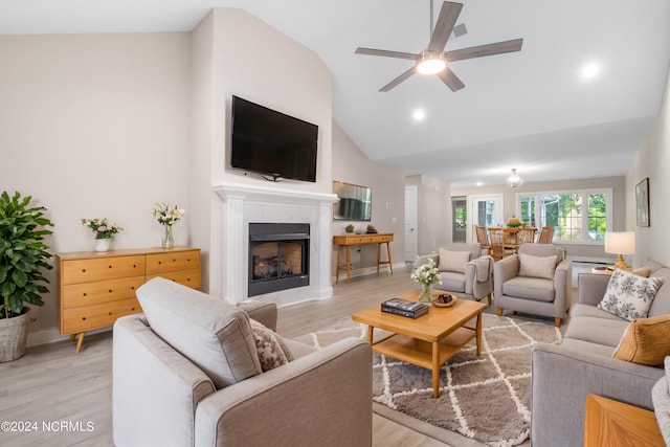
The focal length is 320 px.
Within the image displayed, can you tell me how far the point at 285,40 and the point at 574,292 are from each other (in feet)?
17.7

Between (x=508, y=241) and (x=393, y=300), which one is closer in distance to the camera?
(x=393, y=300)

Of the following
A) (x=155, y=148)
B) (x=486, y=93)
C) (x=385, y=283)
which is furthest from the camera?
(x=385, y=283)

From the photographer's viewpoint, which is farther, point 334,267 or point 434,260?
point 334,267

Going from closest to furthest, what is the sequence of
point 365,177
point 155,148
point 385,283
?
1. point 155,148
2. point 385,283
3. point 365,177

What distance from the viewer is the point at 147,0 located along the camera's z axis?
290cm

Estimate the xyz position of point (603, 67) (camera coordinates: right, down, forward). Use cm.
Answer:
(298, -173, 358)

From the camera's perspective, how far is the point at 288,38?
4.21 m

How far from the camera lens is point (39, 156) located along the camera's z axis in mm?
2852

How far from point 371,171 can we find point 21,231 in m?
5.48

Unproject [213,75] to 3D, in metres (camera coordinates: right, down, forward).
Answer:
(-1.31, -1.58, 3.46)

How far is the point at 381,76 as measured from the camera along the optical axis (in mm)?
4711

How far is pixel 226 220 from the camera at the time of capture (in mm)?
3531

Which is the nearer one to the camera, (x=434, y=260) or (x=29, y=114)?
(x=29, y=114)

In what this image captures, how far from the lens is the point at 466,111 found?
15.7 ft

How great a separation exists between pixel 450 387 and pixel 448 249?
2.68 metres

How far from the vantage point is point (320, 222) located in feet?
14.9

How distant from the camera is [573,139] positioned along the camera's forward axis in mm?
4926

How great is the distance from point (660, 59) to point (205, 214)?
4987mm

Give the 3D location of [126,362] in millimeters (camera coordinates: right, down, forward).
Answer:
(-856, 571, 1323)

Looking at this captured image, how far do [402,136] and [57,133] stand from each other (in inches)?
185

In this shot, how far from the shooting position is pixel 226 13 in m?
3.54

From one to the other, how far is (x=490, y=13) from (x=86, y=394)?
4.91m
